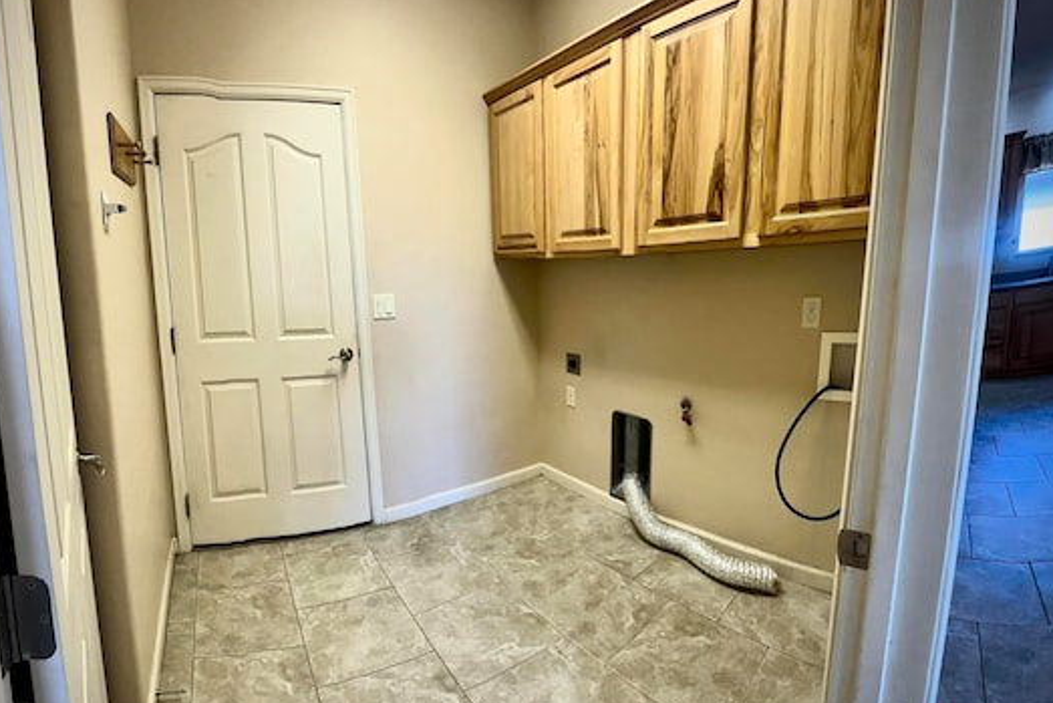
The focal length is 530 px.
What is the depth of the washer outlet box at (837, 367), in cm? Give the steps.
Edge pixels: (840, 332), (833, 401)
Physical size: about 26.2 cm
Size in pixels = sqrt((840 - 833)^2 + (401 - 332)^2) = 69 px
Depth = focal length * physical size / size in pixels = 530 * 26.2 / 69 = 201.2 cm
